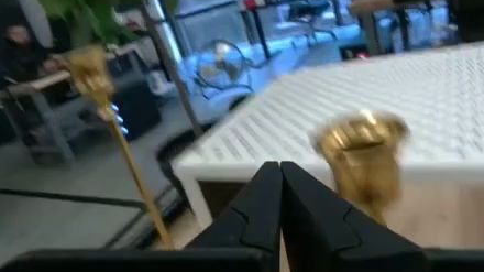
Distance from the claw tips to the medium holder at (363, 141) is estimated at 4 centimeters.
